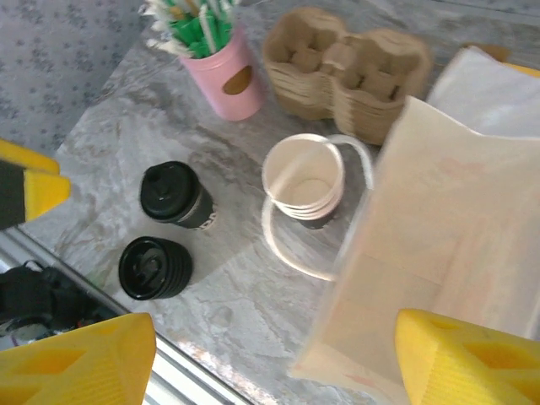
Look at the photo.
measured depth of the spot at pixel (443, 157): 270 millimetres
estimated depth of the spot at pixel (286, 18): 456 millimetres
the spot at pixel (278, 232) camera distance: 511 millimetres
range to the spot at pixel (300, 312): 464 millimetres
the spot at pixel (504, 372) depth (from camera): 60 millimetres
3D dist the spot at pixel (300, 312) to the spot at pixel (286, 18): 413 millimetres
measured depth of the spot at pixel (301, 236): 499 millimetres
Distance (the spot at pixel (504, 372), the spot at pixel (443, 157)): 242 millimetres
